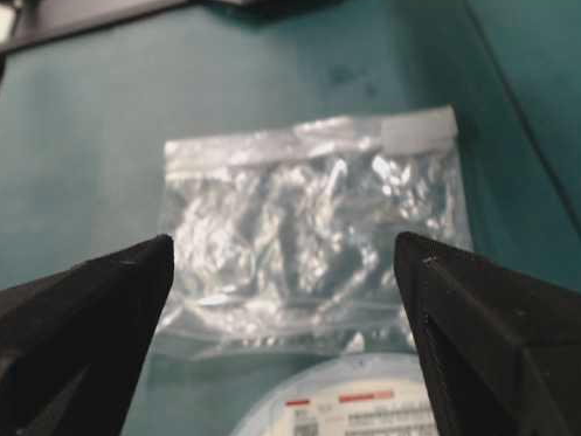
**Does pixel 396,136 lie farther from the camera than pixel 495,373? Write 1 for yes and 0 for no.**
1

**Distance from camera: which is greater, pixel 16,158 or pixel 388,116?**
pixel 16,158

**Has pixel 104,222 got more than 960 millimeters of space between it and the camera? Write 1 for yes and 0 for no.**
0

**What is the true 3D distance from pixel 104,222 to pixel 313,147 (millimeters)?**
roughly 168 millimeters

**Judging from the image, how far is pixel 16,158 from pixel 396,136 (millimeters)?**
roughly 331 millimeters

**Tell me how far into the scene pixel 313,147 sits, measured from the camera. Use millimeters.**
roughly 565 millimeters

